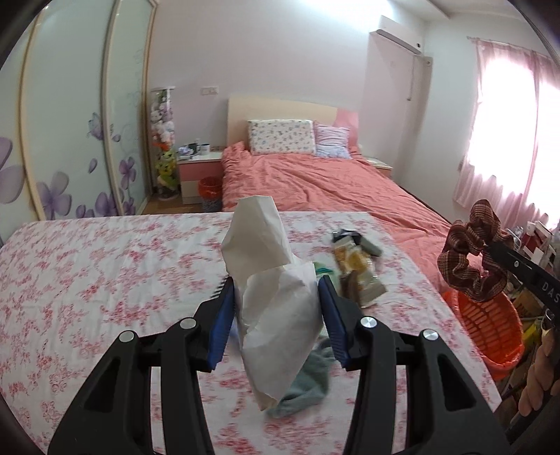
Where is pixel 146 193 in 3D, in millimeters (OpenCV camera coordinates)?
(-1439, -390, 2002)

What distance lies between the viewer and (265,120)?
1930 mm

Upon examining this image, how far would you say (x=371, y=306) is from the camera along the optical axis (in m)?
0.300

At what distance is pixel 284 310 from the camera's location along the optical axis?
105mm

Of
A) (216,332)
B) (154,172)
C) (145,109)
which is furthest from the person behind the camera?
(154,172)

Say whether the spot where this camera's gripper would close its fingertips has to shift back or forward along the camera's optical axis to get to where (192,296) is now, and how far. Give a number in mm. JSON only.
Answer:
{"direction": "forward", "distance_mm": 155}

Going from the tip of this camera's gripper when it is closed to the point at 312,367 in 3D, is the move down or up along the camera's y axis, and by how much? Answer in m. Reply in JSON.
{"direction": "down", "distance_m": 0.113}

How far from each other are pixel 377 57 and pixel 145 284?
10.276ft

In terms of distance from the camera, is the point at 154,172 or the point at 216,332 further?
the point at 154,172

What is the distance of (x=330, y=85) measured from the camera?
6.646ft

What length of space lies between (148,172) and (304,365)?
2.437 m

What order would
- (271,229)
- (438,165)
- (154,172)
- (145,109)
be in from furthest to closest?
(438,165) > (154,172) > (145,109) > (271,229)

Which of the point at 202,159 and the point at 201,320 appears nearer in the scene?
the point at 201,320

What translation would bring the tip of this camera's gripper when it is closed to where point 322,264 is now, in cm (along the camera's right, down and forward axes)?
(7.8, 2.8, 24.7)

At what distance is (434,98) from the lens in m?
2.021

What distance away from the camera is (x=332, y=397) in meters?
0.181

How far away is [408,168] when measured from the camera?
2788 mm

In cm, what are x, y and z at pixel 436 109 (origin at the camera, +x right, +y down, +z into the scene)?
(219.6, -166.9, 204.6)

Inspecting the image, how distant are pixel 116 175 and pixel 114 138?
0.293 metres

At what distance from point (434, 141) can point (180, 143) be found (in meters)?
3.223

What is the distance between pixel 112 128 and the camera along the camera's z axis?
110.8cm

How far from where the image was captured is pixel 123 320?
22.4 centimetres

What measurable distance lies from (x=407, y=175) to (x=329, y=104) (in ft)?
5.425

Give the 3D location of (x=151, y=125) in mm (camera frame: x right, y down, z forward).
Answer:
(-1253, -1021, 1672)

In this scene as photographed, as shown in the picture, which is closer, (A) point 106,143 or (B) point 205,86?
(A) point 106,143

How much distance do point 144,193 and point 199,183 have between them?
71.0 cm

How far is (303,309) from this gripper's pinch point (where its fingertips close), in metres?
0.029
